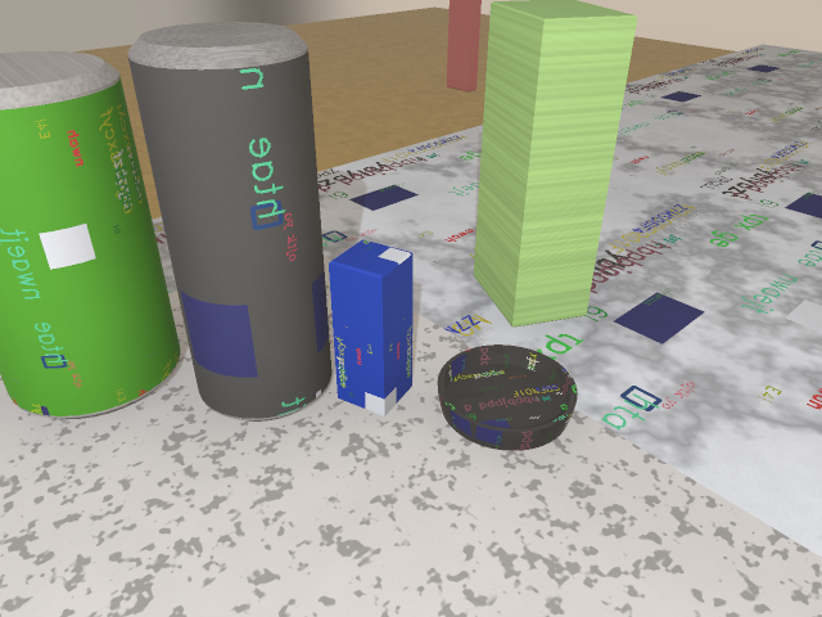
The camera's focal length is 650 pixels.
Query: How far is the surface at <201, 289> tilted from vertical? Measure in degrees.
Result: 0°
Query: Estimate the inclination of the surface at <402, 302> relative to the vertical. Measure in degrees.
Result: 0°
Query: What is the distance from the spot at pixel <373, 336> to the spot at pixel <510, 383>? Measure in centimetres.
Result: 6.6 centimeters
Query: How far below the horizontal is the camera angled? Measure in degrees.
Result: 32°
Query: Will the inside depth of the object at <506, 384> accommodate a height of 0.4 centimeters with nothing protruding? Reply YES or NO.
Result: YES
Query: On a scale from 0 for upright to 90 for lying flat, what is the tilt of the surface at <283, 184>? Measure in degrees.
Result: 0°
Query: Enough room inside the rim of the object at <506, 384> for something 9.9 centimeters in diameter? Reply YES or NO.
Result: NO
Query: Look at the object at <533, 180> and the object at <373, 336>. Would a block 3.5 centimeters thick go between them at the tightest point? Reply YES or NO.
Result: YES
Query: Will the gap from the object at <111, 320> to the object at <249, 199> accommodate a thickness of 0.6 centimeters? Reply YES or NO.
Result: YES
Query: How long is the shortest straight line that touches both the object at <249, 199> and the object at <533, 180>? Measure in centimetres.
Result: 8.9 centimeters
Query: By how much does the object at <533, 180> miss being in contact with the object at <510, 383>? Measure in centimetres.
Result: 3.3 centimeters
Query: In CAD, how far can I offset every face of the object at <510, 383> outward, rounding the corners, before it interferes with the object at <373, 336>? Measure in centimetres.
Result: 1.1 centimeters
